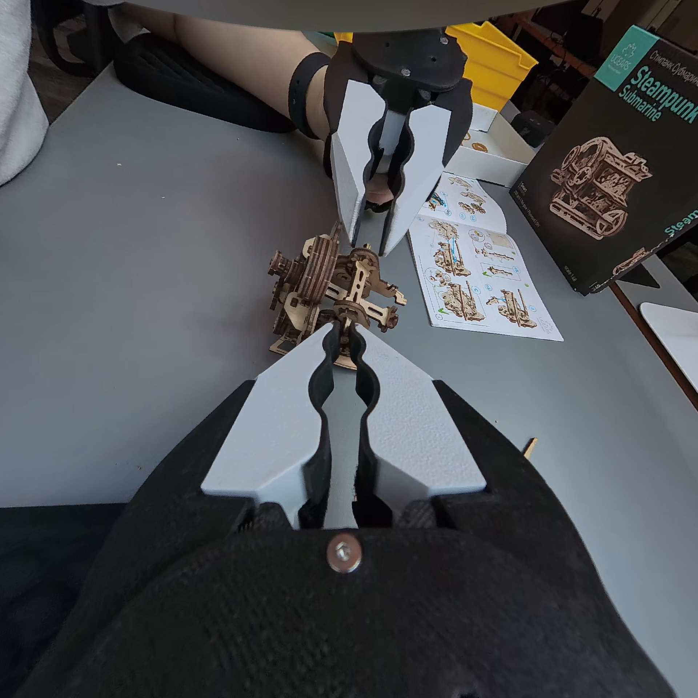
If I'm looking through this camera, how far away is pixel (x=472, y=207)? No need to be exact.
around 0.35 metres
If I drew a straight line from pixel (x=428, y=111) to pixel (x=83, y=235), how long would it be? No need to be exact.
around 0.23 metres
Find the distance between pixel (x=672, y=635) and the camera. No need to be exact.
around 0.16 metres
